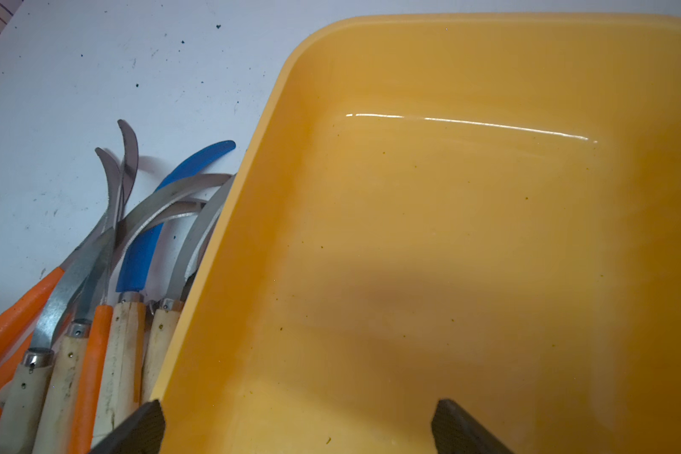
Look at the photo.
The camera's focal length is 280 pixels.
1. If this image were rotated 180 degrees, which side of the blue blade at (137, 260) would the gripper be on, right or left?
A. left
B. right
A
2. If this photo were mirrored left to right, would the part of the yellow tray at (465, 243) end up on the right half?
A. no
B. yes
A
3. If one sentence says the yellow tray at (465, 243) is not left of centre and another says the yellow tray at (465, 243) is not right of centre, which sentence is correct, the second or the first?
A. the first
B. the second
A
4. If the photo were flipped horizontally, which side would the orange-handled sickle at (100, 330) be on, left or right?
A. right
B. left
A
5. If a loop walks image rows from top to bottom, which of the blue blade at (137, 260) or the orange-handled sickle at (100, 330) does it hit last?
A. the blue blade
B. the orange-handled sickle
B
